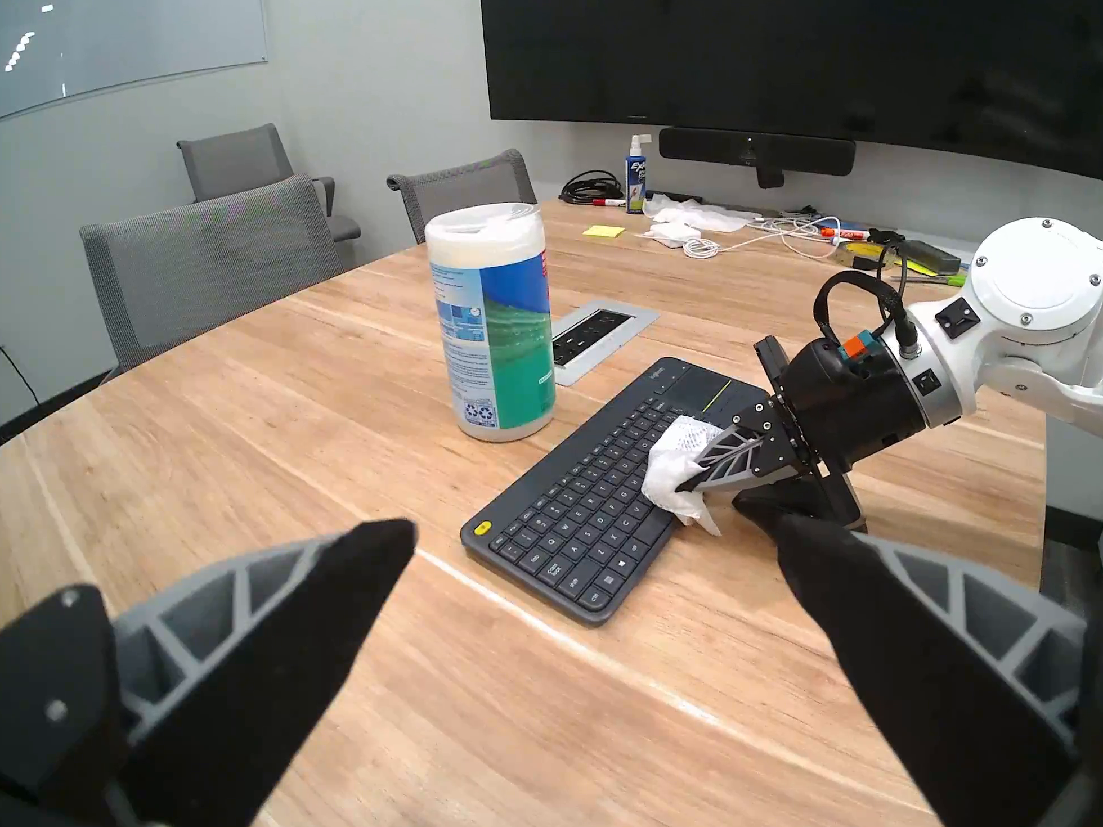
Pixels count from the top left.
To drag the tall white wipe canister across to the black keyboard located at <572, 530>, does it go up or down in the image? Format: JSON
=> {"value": "down"}
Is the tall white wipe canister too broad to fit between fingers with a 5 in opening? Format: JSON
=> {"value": false}
